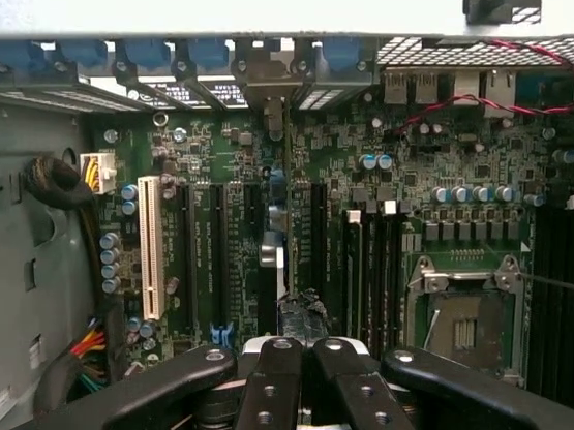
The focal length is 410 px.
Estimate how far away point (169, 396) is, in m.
0.085
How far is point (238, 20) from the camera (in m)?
0.097
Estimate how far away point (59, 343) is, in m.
0.217
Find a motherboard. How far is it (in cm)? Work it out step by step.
Pixel: (241, 213)
Opposite edges: (100, 212), (533, 231)
Span in the image = √((533 - 100)² + (231 - 212)²) = 433 px
Physical span ≈ 27.3 cm
Depth = focal length × physical span / span in the image = 410 × 27.3 / 433 = 25.8 cm
